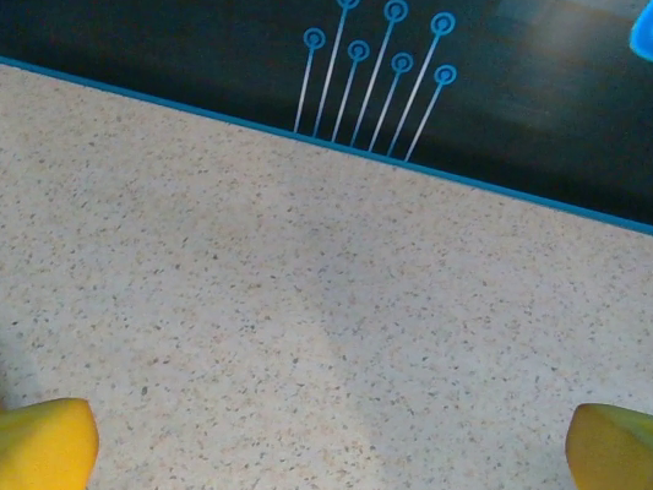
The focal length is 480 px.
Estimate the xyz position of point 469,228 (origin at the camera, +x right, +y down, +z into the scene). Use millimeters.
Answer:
(126, -14, 419)

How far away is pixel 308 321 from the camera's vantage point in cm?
33.6

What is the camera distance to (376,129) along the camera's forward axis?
0.447 meters

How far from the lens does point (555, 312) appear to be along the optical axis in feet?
1.263

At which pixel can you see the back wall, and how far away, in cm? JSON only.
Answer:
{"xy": [422, 33], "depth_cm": 37.2}

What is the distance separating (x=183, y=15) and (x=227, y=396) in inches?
11.77

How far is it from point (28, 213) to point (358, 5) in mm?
287

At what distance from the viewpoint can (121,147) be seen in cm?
39.2

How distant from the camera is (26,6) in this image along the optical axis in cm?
39.9

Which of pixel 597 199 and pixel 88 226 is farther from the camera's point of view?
pixel 597 199

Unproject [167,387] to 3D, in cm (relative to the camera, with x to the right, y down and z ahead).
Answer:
(-9.8, 8.8, 29.0)

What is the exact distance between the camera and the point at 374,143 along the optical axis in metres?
0.461

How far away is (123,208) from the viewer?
358mm

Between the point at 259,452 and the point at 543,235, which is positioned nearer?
the point at 259,452

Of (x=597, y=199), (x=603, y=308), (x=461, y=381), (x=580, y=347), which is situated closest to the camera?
(x=461, y=381)

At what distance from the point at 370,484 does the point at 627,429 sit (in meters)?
0.235

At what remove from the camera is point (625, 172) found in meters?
0.445

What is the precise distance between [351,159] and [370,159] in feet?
0.064
